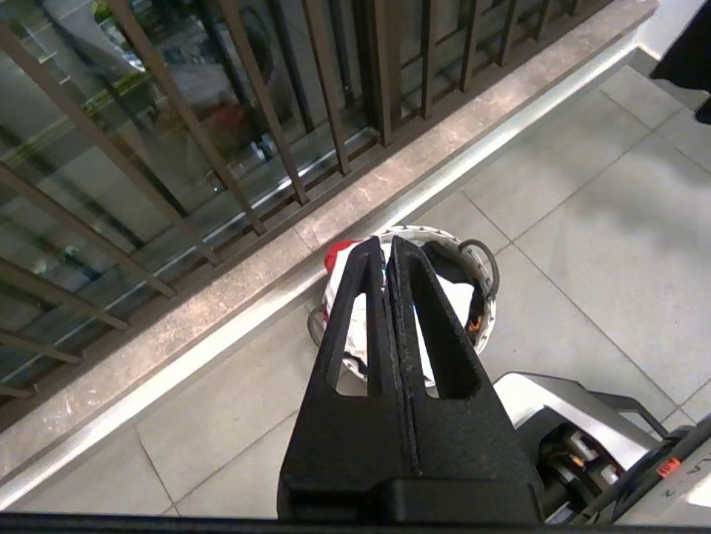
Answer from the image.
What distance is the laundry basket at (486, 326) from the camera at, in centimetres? I'd say 105 centimetres.
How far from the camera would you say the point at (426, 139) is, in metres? I'd say 1.37 metres.
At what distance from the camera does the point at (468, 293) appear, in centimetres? 106 centimetres.
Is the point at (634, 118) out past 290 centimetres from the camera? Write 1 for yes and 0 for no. 0
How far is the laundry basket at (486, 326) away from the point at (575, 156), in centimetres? 75 centimetres or so.
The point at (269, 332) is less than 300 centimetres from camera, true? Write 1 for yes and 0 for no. 1
